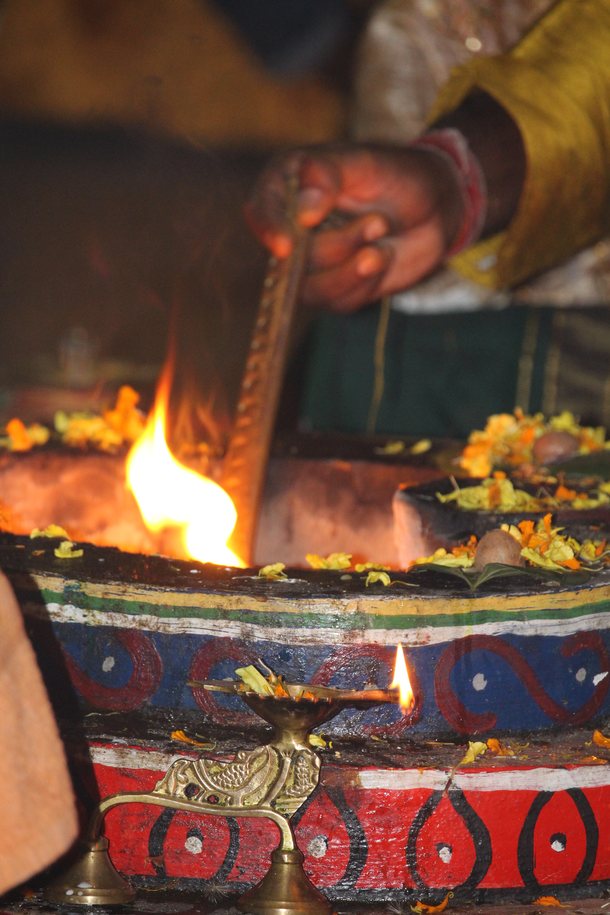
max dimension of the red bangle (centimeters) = 6.6
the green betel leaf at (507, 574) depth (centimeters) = 65.6
